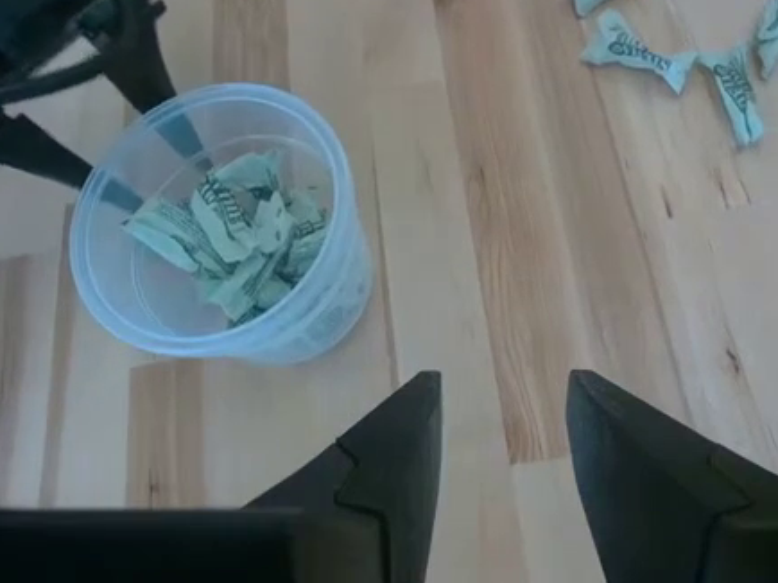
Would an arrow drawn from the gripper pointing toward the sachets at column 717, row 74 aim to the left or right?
Right
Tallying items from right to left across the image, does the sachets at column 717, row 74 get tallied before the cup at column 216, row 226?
Yes
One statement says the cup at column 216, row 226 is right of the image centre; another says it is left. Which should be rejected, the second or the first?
The first
